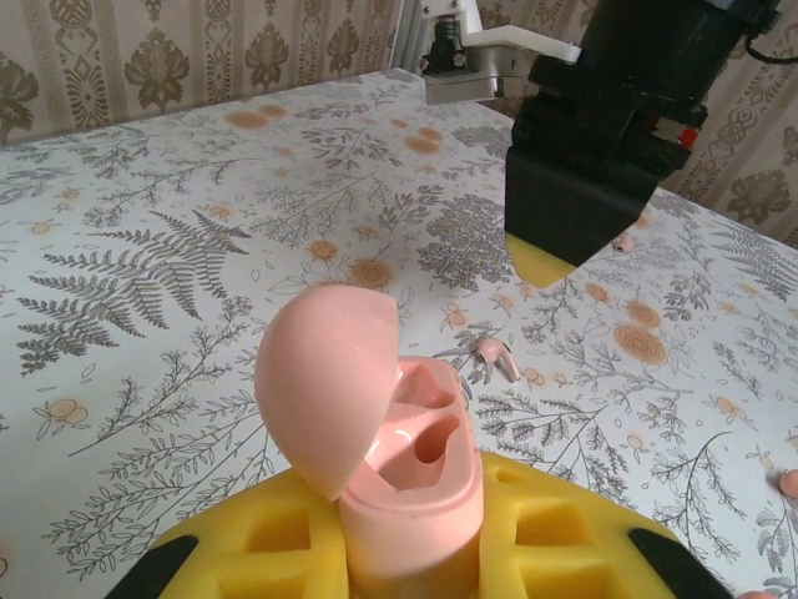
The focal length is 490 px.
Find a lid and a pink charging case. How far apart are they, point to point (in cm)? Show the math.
Lid: at (328, 355), depth ≈ 6.2 cm
Pink charging case: at (369, 423), depth ≈ 6.0 cm
Gap in the image plane ≈ 1.0 cm
Depth gap = 6.2 - 6.0 = 0.2 cm
Distance = √(gap in the image plane² + depth gap²) = √(1.0² + 0.2²) = 1.0 cm
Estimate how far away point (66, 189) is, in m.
0.33
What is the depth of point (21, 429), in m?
0.20
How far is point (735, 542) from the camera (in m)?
0.25
